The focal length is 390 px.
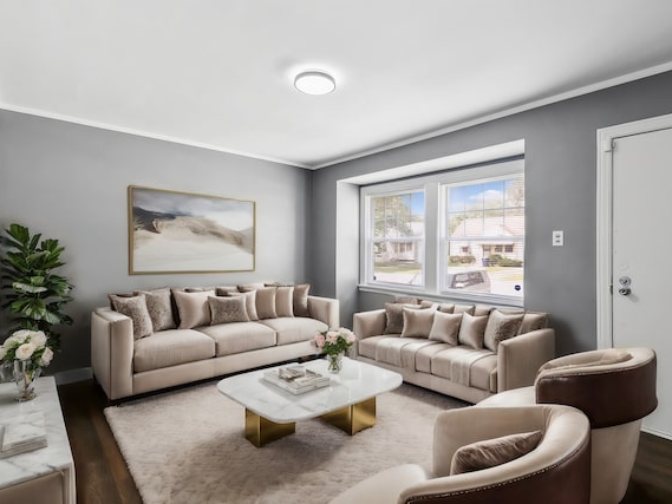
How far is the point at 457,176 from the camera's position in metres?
4.47

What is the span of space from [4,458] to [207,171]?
140 inches

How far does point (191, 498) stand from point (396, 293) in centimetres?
349

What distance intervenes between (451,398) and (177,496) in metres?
2.24

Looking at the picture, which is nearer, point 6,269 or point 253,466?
point 253,466

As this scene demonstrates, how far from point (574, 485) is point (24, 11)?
10.6ft

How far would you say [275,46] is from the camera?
8.14 feet

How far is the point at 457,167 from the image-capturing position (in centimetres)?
447

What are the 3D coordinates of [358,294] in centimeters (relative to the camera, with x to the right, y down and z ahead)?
(33, 62, 572)

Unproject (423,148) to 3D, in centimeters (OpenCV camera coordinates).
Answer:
(97, -115, 429)

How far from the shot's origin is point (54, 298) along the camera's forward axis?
381cm

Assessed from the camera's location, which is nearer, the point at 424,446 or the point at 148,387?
the point at 424,446

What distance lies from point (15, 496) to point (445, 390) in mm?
2740

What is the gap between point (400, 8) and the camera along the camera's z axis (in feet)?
6.82

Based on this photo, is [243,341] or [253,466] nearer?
[253,466]

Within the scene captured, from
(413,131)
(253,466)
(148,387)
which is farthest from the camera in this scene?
(413,131)

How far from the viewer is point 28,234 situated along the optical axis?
3.62 meters

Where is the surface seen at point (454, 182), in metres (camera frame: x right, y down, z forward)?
(1.38, -0.81, 4.52)

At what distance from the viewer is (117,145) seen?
4.19m

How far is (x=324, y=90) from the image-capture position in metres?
3.01

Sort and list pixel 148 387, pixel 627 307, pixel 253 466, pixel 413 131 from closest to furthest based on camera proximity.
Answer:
1. pixel 253 466
2. pixel 627 307
3. pixel 148 387
4. pixel 413 131

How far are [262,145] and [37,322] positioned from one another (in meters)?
2.84

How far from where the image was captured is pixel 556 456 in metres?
0.97
